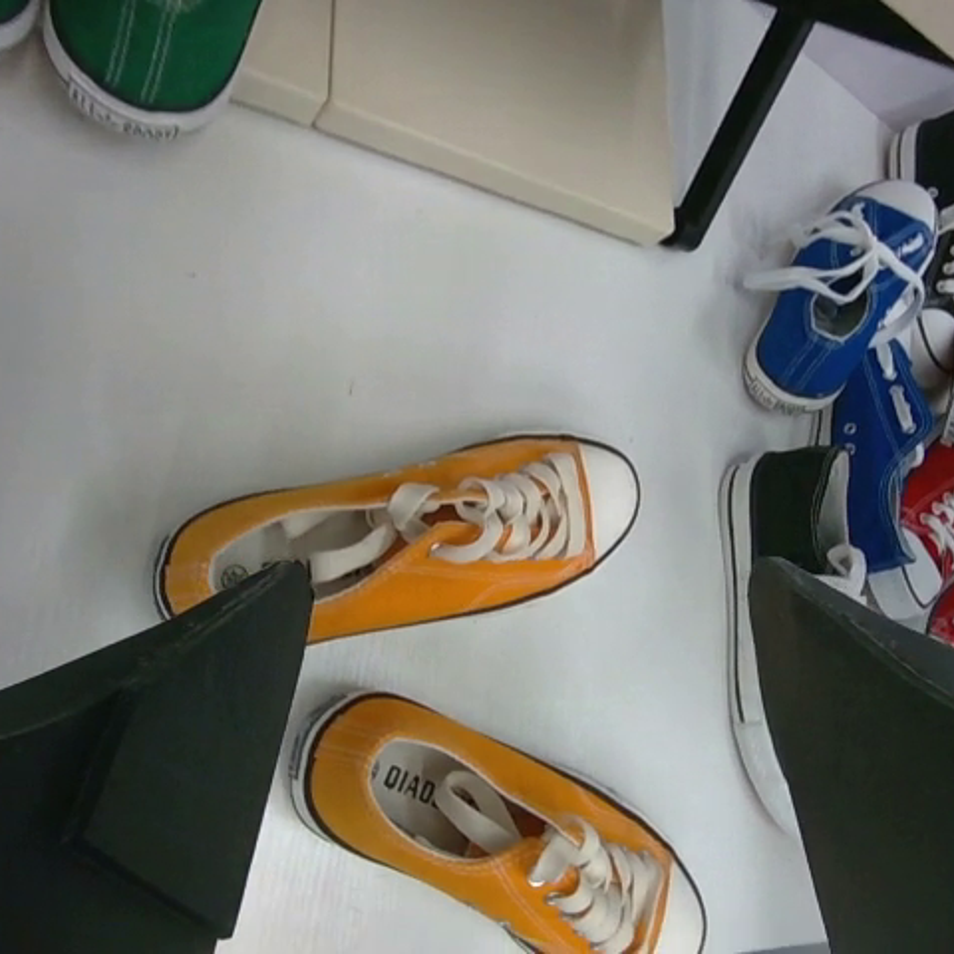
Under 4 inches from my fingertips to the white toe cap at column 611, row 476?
No
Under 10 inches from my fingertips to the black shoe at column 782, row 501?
No
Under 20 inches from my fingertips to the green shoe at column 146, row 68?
Yes
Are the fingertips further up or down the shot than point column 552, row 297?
Down
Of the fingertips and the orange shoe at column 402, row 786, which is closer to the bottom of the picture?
The orange shoe at column 402, row 786
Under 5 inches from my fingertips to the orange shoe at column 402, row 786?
No
